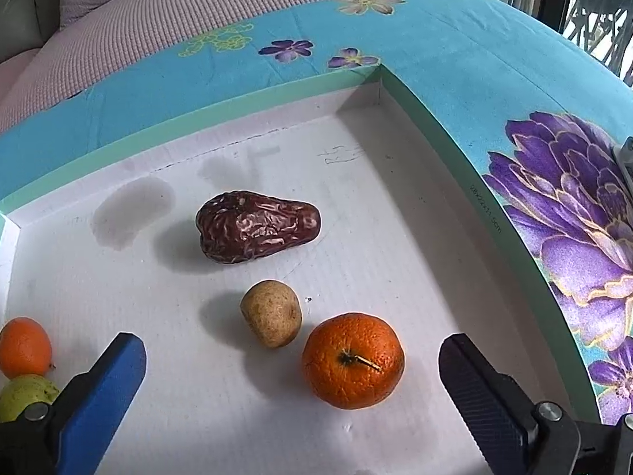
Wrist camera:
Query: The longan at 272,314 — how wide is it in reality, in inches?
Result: 0.9 inches.
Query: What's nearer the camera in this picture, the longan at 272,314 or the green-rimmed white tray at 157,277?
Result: The longan.
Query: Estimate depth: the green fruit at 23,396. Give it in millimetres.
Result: 113 millimetres.
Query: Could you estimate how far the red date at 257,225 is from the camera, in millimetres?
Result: 152 millimetres.
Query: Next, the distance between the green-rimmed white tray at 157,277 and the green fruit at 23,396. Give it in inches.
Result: 3.7 inches.
